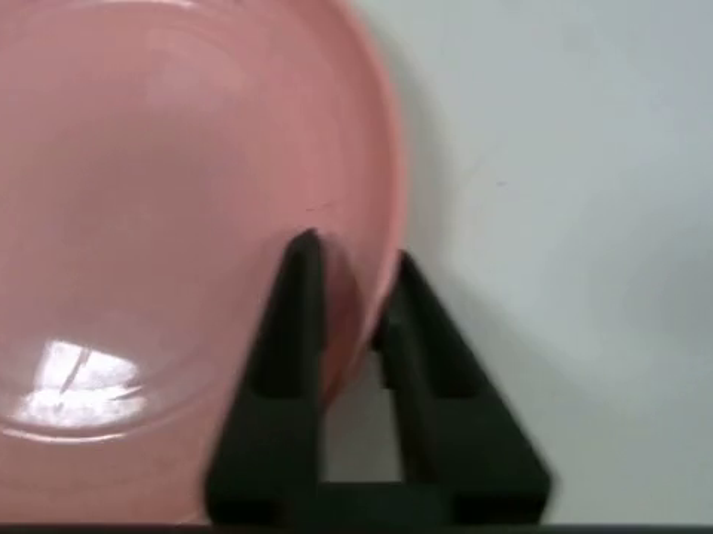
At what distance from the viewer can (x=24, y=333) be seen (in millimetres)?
134

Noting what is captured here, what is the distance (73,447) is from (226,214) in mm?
77

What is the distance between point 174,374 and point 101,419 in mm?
23

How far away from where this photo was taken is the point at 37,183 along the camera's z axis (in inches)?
5.65

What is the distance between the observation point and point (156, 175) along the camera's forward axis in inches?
5.69

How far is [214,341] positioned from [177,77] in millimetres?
83

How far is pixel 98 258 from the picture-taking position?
5.52 inches

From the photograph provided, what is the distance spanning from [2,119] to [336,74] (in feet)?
0.356

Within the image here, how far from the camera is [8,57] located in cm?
14.9

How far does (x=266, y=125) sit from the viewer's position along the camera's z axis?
0.469 ft

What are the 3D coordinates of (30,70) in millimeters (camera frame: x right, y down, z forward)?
(-106, -64, 148)

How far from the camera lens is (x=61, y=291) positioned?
0.453 feet

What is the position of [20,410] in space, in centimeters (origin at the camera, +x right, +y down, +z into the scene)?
(-9.4, 4.0, 12.7)

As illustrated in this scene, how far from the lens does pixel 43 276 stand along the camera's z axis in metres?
0.139

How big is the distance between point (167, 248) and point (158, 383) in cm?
4.0

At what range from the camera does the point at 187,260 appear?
14.1 centimetres

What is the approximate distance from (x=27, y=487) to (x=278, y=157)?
0.112m

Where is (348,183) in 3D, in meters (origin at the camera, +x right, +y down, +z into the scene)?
(-0.003, -0.023, 0.134)
